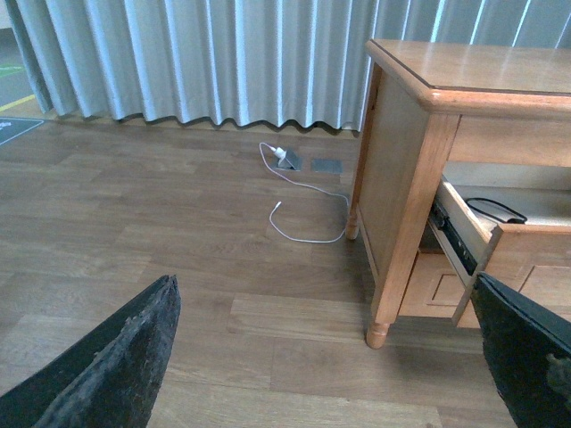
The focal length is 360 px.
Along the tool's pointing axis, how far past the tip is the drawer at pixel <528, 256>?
20.8 cm

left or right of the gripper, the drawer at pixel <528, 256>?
right

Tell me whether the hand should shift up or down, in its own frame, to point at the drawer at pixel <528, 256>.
down

